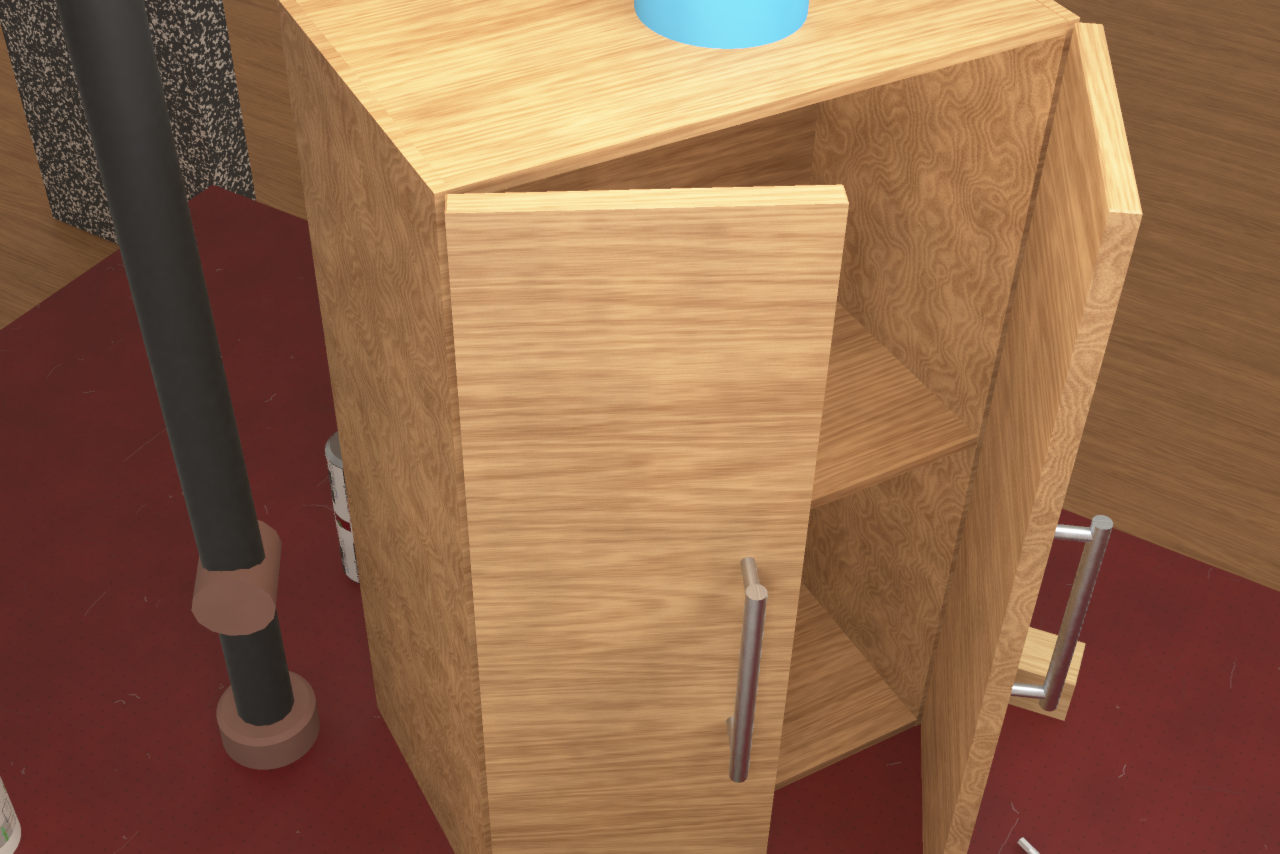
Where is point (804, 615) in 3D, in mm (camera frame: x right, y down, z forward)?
(129, 148, 1246)

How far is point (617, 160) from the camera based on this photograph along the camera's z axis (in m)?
0.975

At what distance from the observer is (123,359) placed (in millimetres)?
1476

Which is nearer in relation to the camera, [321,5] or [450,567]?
[321,5]

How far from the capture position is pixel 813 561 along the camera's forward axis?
48.90 inches

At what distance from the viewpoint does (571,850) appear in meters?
0.976

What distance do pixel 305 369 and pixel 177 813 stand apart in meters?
0.487

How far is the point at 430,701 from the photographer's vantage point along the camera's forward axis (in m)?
1.002

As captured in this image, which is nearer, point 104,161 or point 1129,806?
point 104,161

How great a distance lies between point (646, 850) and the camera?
98.2 cm

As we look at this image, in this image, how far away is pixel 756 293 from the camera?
2.299 feet

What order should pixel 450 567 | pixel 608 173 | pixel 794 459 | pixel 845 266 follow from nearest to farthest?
pixel 794 459
pixel 450 567
pixel 608 173
pixel 845 266

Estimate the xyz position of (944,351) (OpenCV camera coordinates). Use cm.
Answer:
(19.0, -4.7, 98.8)

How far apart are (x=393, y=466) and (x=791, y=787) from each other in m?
0.418

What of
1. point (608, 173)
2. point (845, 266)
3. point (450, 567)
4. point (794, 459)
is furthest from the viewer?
point (845, 266)

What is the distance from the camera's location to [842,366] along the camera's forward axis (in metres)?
1.033

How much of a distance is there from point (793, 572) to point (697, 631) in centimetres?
6.5

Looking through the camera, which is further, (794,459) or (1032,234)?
(1032,234)

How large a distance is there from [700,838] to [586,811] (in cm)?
7.8

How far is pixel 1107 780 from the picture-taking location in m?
1.143

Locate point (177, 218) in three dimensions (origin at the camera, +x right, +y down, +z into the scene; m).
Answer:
(-0.247, -0.111, 0.847)

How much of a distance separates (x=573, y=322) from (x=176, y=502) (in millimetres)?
737

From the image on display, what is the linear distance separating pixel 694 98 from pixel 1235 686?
731 mm
